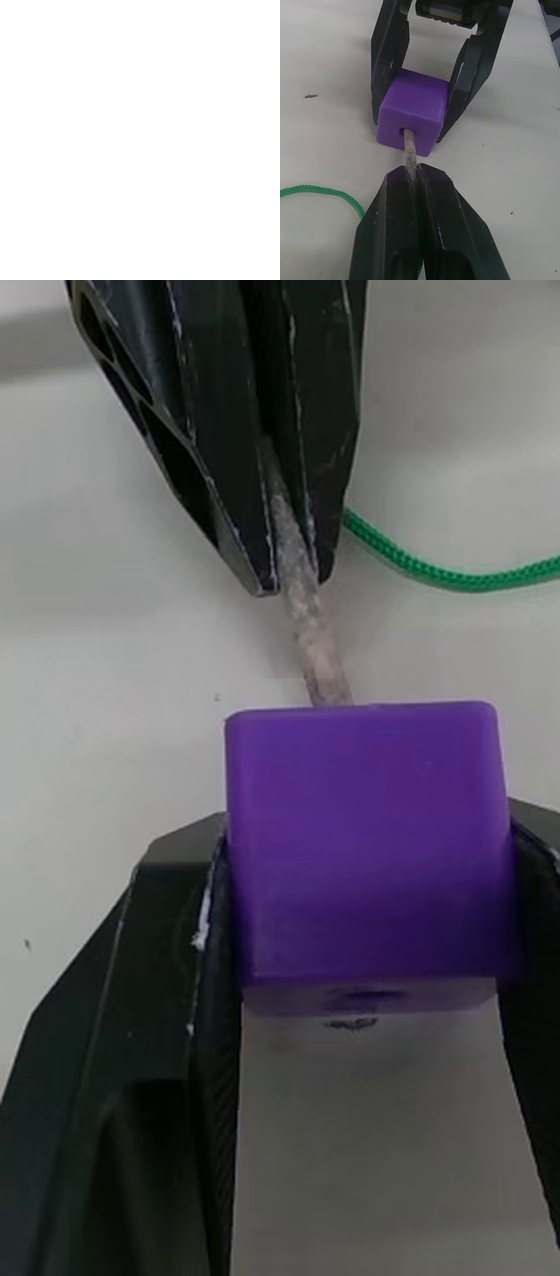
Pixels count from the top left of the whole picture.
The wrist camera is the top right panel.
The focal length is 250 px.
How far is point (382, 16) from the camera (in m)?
0.131
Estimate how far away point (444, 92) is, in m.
0.134
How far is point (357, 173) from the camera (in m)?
0.126
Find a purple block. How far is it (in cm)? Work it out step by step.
Pixel: (413, 111)
Edge pixels: (381, 103), (443, 121)
Size in the image = √((443 - 381)² + (121 - 103)²) = 65 px
True size ≈ 3.2 cm
Depth = focal length · true size / size in the image = 250 · 3.2 / 65 = 12.3 cm
